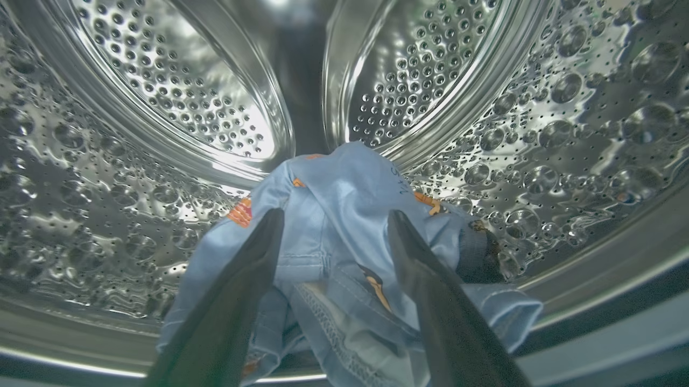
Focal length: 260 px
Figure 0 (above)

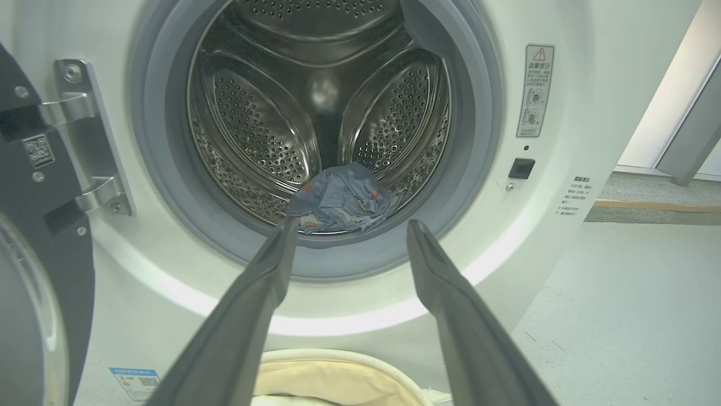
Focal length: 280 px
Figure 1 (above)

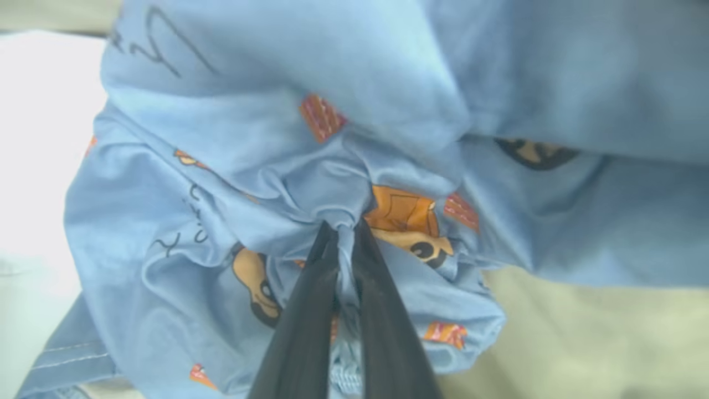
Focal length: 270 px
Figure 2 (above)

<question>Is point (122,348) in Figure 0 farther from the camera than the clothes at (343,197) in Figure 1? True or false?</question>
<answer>False</answer>
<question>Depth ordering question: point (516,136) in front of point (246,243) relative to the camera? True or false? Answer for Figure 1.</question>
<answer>True</answer>
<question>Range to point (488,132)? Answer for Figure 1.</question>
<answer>26.0 cm</answer>
